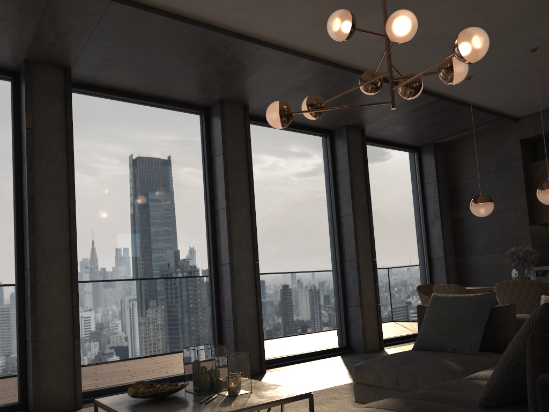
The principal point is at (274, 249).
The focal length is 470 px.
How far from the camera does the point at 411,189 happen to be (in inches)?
294

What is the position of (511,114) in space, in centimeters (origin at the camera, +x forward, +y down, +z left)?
(649, -185, -325)

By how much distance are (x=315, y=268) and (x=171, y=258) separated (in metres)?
1.98

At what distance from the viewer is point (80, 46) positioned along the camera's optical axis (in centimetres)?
393

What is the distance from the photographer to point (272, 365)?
5433mm

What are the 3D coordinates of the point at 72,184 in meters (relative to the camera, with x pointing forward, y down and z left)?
(4.18, -0.57, 1.79)

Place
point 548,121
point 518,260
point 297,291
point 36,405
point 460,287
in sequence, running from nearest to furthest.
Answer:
point 36,405
point 460,287
point 518,260
point 297,291
point 548,121

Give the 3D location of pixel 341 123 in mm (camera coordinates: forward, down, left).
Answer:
(6246, -1658, -888)

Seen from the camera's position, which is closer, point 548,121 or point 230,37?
point 230,37

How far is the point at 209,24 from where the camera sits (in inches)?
150

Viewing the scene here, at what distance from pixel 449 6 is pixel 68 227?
3676 millimetres

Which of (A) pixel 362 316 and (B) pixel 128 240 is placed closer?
(B) pixel 128 240

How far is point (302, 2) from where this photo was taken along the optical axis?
3.62m

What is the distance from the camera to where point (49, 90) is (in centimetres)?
418

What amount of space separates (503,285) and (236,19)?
10.2 feet

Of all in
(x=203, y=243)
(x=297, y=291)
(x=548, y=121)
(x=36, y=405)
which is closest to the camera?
(x=36, y=405)

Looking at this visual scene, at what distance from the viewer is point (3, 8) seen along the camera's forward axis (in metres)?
3.36

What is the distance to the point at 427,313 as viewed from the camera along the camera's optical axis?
11.7 feet

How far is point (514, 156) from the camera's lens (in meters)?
6.72

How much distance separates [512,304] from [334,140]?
152 inches

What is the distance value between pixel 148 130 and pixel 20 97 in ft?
3.98

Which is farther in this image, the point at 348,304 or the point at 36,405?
the point at 348,304

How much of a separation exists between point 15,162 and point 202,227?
1.90 metres
